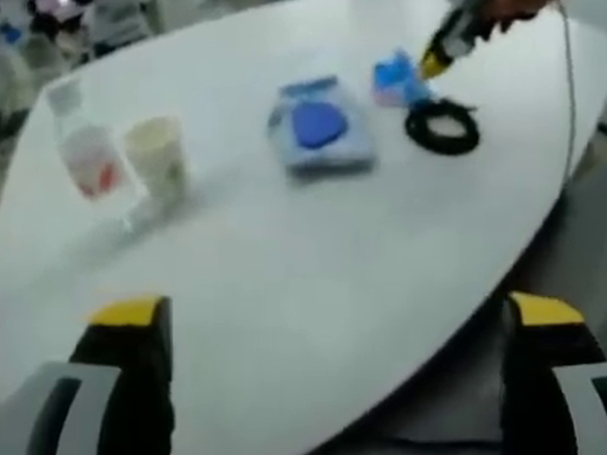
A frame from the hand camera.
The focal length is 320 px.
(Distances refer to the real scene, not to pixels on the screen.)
Distance between the point at (371, 217) and the point at (477, 196) please
=> 0.123 metres
Distance between the point at (372, 422) and the point at (501, 88) please
=> 0.571 metres
Distance between the point at (108, 247) and the point at (283, 119) please
=> 0.286 metres
What's the camera's distance to the point at (371, 217)?
=> 0.313 metres
